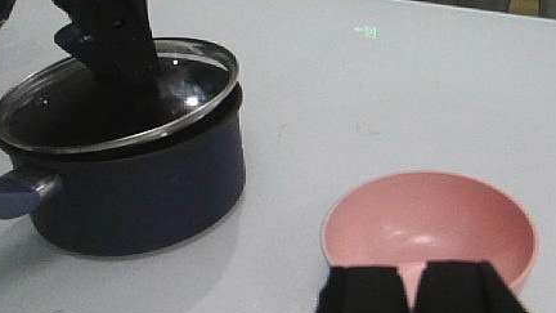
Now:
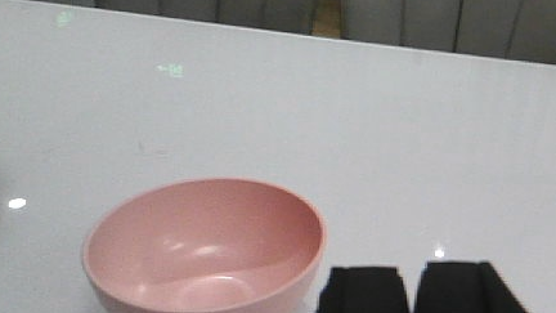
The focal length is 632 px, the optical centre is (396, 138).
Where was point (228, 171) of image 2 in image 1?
[434, 157]
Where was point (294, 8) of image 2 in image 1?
out of view
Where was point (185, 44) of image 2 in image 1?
[392, 24]
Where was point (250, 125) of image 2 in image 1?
[453, 110]
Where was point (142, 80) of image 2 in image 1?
[355, 60]
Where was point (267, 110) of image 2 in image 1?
[469, 94]
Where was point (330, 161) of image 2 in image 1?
[532, 152]
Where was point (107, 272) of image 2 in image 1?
[339, 254]
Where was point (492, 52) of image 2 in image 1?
out of view
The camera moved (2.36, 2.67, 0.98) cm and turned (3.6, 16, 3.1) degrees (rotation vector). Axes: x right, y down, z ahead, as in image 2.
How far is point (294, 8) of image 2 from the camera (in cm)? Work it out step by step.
Match in image 1: out of view, so can't triangulate
Depth ≈ 128.1 cm
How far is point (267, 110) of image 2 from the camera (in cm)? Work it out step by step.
Match in image 1: (469, 94)
Lens distortion: small
Without the rotation = (469, 94) rotated by (-3.6, -16, -3.1) degrees = (290, 135)
Disparity in y = 135 - 110 = 25 px
Pixels from centre = 135 - 138 = -3 px
Depth = (focal length × move down - pixels from centre × move ahead) / disparity = (632 × 2.67 - (-3) × 0.98) / 25 = (1687.44 - (-2.94)) / 25 = 1690.38 / 25 = 67.6 cm
